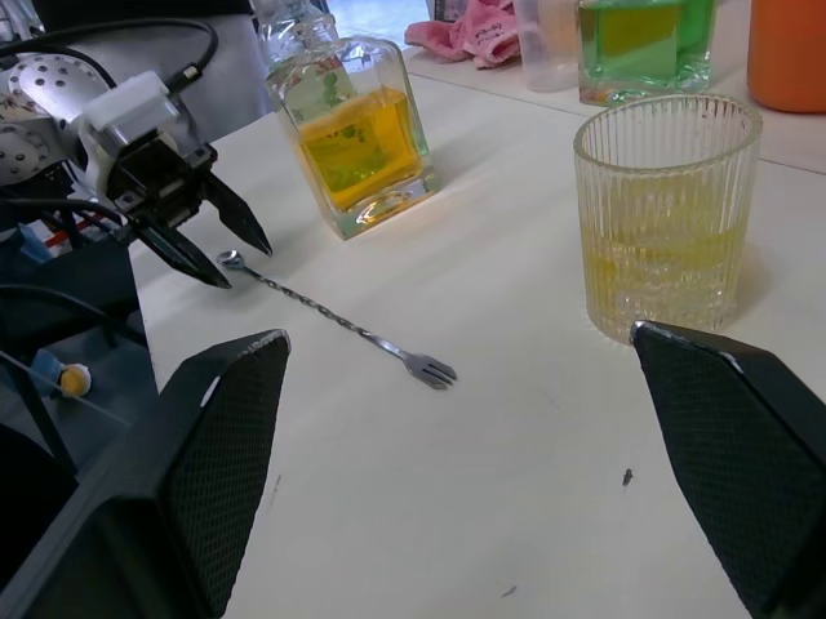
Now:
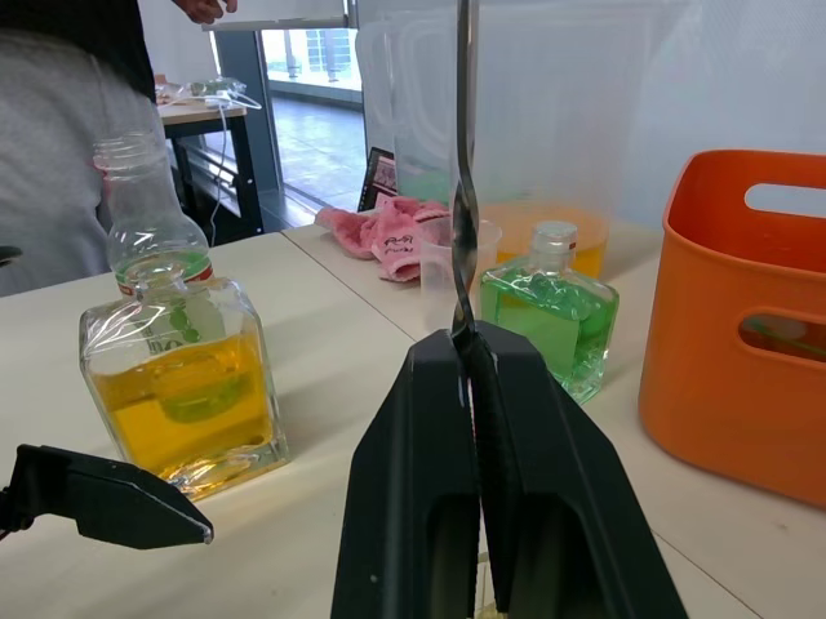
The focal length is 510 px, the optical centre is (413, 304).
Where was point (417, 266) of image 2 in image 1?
[513, 42]
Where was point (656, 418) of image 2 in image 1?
[765, 77]
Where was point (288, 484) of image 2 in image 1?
[444, 202]
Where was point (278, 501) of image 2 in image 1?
[439, 212]
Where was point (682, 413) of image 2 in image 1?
[791, 56]
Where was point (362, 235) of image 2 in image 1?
[451, 39]
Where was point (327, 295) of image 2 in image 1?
[434, 93]
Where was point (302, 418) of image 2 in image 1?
[441, 166]
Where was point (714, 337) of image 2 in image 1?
out of view
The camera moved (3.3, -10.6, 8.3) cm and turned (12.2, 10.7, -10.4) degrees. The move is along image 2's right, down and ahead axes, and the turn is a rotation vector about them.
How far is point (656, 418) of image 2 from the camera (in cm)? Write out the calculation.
Match in image 1: (765, 77)
Lens distortion: small
Corrected for the turn = (765, 77) rotated by (-12.2, -10.7, 10.4) degrees = (645, 261)
Parallax in y = 261 - 418 = -157 px
Pixels from centre = 261 - 304 = -43 px
Depth = (focal length * move down - pixels from centre * move ahead) / parallax = (510 * (-10.6) - (-43) * 8.3) / (-157) = (-5406 - (-356.9)) / (-157) = -5049.1 / (-157) = 32.2 cm
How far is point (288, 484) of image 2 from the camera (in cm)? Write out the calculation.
Match in image 1: (444, 202)
Lens distortion: small
Corrected for the turn = (444, 202) rotated by (-12.2, -10.7, 10.4) degrees = (357, 310)
Parallax in y = 310 - 484 = -174 px
Pixels from centre = 310 - 304 = 6 px
Depth = (focal length * move down - pixels from centre * move ahead) / parallax = (510 * (-10.6) - 6 * 8.3) / (-174) = (-5406 - 49.8) / (-174) = -5455.8 / (-174) = 31.4 cm
